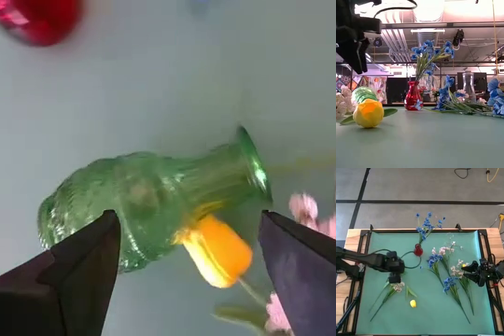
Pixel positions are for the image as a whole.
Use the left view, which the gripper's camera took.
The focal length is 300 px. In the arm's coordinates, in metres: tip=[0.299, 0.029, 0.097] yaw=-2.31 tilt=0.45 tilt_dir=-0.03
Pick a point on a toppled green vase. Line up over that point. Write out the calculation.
Toppled green vase: pixel (153, 204)
Going straight down, the gripper lands at: (216, 203)
Gap right in the picture ≈ -0.032 m
Gap up in the picture ≈ 0.001 m
Picture right, in the arm's axes = (cos(yaw), sin(yaw)) = (cos(-2.31), sin(-2.31)) = (-0.674, -0.739)
Picture up, in the arm's axes = (-sin(yaw), cos(yaw)) = (0.739, -0.674)
Move = gap right × picture right + gap up × picture up = -0.032 × (-0.674, -0.739) + 0.001 × (0.739, -0.674) = (0.022, 0.023) m
Goal = tip + move = (0.299, 0.029) + (0.022, 0.023) = (0.321, 0.052) m
Distance to move = √(0.022² + 0.023²) = 0.032 m
Lined up before the move (within 0.02 m)? 0.032 ≥ 0.02, so no
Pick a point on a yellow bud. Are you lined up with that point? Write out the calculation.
Yellow bud: pixel (216, 251)
Going straight down, the gripper lands at: (216, 203)
Gap right in the picture ≈ -0.002 m
Gap up in the picture ≈ -0.029 m
Picture right, in the arm's axes = (cos(yaw), sin(yaw)) = (cos(-2.31), sin(-2.31)) = (-0.674, -0.739)
Picture up, in the arm's axes = (-sin(yaw), cos(yaw)) = (0.739, -0.674)
Move = gap right × picture right + gap up × picture up = -0.002 × (-0.674, -0.739) + (-0.029) × (0.739, -0.674) = (-0.020, 0.021) m
Goal = tip + move = (0.299, 0.029) + (-0.020, 0.021) = (0.279, 0.050) m
Distance to move = √((-0.020)² + 0.021²) = 0.029 m
Lined up (within 0.02 m)? 0.029 ≥ 0.02, so no
